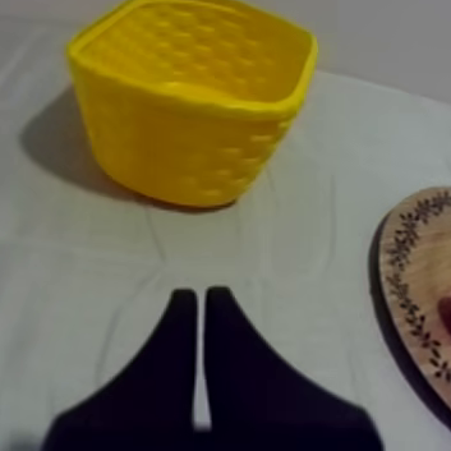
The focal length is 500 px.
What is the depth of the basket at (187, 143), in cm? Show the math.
Actual size ≈ 17.9 cm
Edges: (67, 57), (288, 130)
Size in pixels = √((288 - 67)² + (130 - 57)²) = 233 px
Distance = focal length · actual size / size in pixels = 500 · 17.9 / 233 = 38.4 cm
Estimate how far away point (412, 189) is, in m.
0.501
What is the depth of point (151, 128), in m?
0.359
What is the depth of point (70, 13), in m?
0.650
